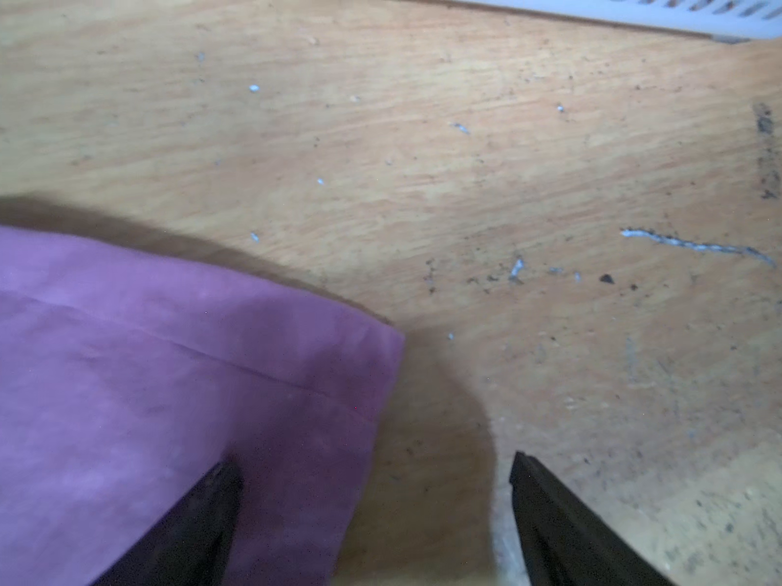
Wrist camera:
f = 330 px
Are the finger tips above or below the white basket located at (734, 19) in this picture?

below

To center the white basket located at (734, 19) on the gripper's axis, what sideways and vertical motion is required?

right by 5.8 inches and up by 4.8 inches

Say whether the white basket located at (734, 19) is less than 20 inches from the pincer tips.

yep

